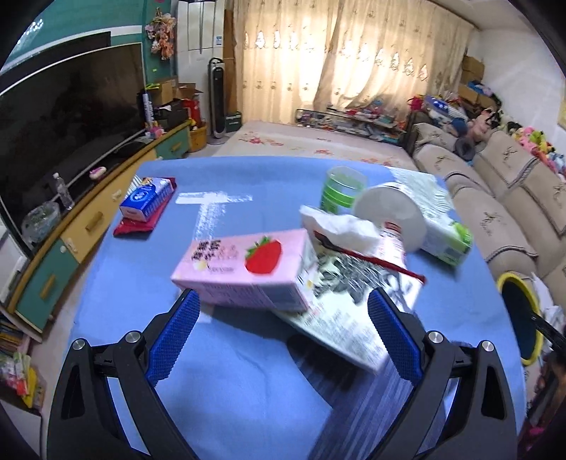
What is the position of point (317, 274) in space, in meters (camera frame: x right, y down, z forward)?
(0.029, 0.034, 0.172)

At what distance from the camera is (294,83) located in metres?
2.204

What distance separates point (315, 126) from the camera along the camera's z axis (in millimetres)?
2243

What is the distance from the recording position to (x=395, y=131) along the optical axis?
2062 mm

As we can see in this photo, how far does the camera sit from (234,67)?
2.058 m

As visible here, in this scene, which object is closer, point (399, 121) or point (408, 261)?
point (408, 261)

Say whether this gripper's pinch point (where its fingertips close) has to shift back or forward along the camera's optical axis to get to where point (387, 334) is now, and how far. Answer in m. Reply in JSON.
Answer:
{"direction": "back", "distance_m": 0.049}

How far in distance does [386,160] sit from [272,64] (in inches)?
69.21

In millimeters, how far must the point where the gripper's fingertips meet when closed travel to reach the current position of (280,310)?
40

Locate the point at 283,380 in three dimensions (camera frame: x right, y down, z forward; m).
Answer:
(0.002, 0.124, 0.153)

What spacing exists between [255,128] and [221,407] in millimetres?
2366

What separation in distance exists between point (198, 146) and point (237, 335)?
2.216m

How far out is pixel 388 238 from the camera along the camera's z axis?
8.18 inches

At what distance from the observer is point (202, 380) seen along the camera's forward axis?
0.479 ft

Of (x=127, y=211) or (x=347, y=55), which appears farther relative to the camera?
(x=347, y=55)

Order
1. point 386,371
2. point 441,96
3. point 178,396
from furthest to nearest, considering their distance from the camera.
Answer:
point 441,96
point 386,371
point 178,396

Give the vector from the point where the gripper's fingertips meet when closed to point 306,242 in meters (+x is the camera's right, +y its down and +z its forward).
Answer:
(0.018, -0.028, 0.024)

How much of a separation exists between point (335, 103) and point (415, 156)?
4.048 ft

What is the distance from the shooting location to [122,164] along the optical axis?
3.658ft

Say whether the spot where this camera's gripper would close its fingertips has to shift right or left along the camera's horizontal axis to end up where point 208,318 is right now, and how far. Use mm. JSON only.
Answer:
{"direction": "left", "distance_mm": 69}

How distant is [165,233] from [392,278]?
0.264m

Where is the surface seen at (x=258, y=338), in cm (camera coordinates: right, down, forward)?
(-2.0, 9.5, 17.9)

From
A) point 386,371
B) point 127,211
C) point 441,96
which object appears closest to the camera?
point 386,371

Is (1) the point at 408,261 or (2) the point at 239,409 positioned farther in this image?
(1) the point at 408,261

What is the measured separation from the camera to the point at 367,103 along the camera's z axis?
86.32 inches

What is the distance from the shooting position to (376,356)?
0.111m

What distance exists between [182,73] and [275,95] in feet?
3.869
